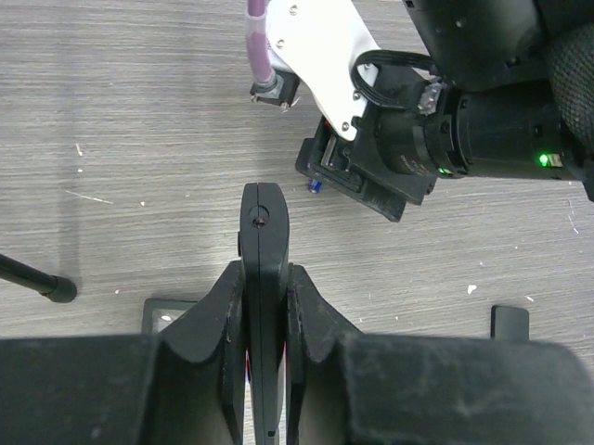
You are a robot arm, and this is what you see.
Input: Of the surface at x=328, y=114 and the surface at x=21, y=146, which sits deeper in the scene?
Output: the surface at x=21, y=146
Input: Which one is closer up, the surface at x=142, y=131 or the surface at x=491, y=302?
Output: the surface at x=142, y=131
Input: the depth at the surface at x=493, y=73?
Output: 16.3 cm
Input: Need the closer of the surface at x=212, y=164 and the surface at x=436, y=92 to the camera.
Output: the surface at x=436, y=92
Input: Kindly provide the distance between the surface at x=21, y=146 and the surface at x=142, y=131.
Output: 9.3 cm
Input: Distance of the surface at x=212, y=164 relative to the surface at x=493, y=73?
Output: 23.4 cm
